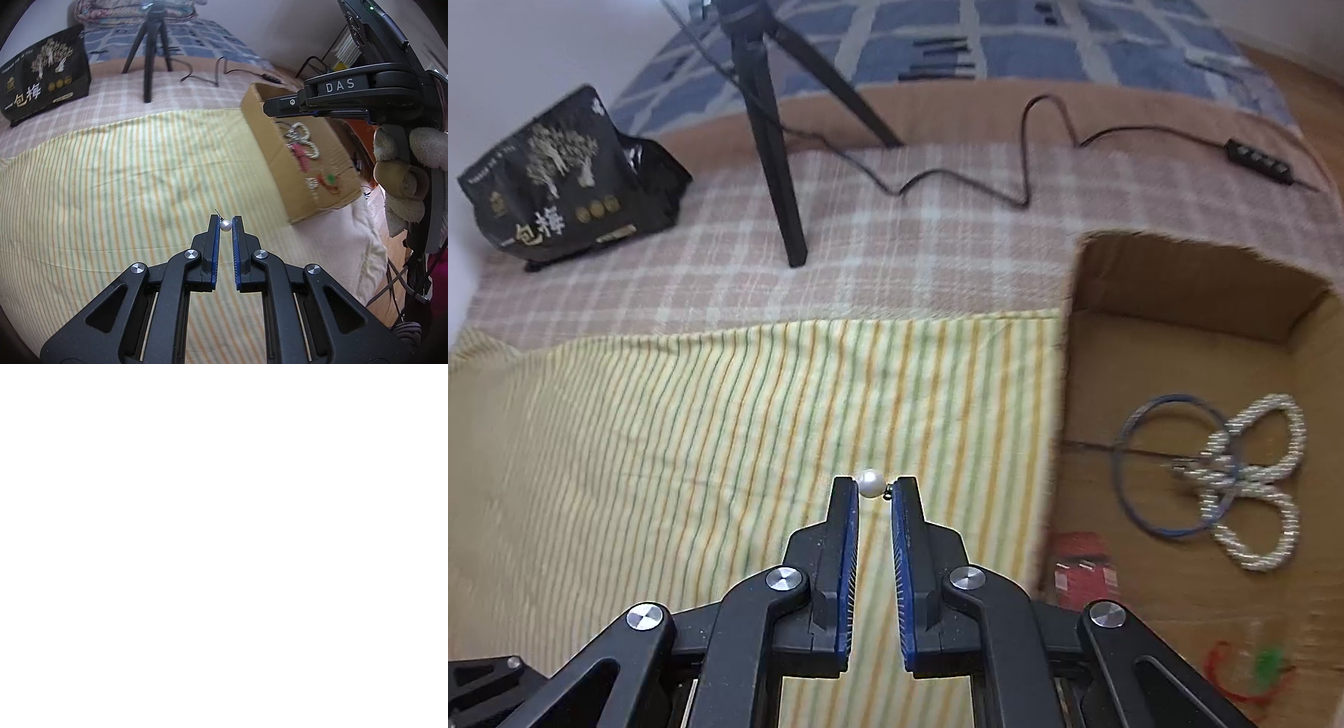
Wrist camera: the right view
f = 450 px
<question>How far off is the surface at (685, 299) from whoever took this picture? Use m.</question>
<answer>0.306m.</answer>
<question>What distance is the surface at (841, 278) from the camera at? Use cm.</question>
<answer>28.7cm.</answer>
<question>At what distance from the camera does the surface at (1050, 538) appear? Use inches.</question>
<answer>6.6in.</answer>
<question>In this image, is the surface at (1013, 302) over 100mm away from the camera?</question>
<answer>Yes.</answer>
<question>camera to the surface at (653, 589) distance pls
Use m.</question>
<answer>0.221m.</answer>
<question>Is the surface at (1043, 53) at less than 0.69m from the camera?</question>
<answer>Yes.</answer>
